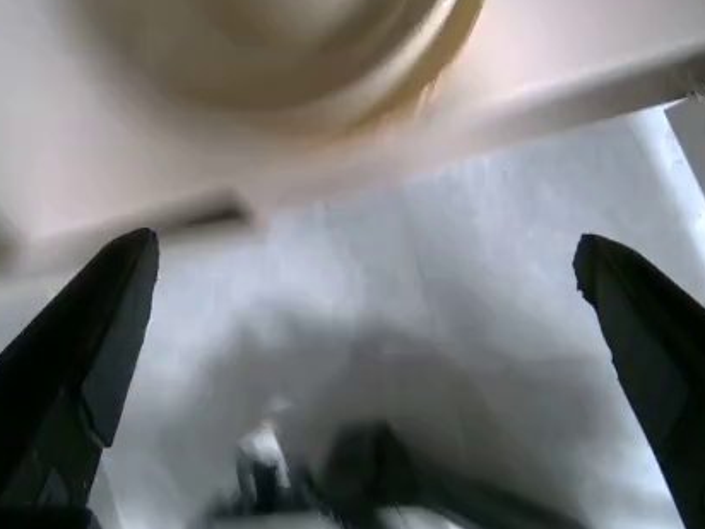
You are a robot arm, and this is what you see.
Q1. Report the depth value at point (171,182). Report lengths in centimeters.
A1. About 27.0 cm

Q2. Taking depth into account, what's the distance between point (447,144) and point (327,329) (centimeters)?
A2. About 31.2 cm

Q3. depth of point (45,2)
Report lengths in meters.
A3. About 0.266 m

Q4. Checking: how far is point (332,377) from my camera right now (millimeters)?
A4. About 727 mm

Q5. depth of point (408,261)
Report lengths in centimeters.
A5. About 67.4 cm

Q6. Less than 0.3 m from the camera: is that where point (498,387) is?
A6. No

